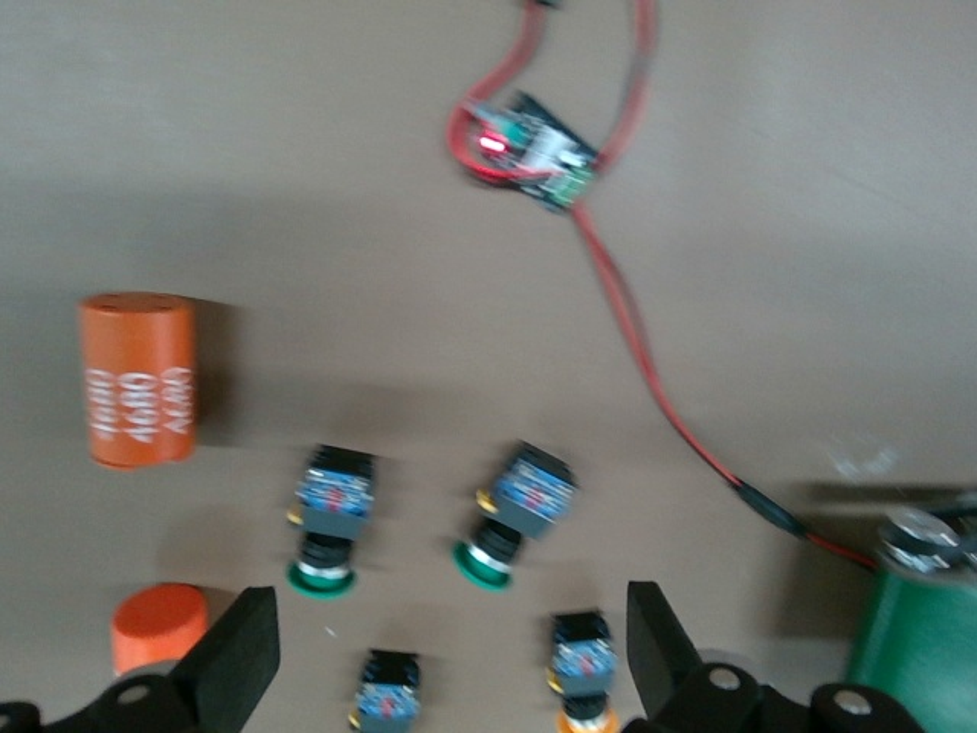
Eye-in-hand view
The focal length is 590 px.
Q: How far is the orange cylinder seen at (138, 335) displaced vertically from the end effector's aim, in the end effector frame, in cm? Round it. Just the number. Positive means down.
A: -7
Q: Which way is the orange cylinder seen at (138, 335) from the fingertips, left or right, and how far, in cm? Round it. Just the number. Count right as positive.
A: -15
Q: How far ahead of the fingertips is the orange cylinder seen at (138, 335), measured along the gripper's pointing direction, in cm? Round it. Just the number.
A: 11
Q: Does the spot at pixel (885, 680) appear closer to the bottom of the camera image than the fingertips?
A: yes
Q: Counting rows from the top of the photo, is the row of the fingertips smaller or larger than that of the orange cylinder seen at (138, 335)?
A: larger
